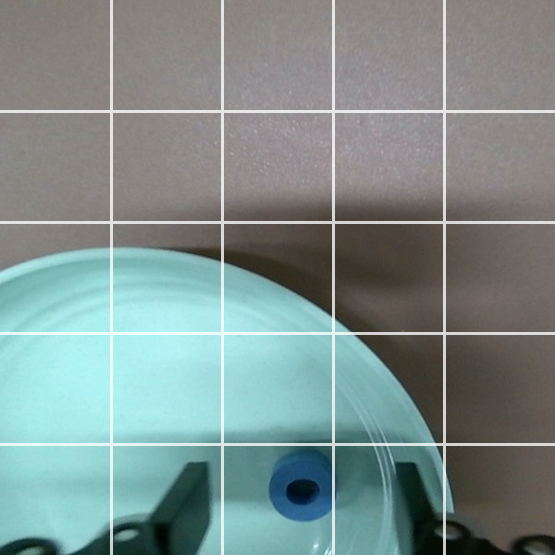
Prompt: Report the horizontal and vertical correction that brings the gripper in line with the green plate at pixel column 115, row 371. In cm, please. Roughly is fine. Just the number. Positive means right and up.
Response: (-6, 4)

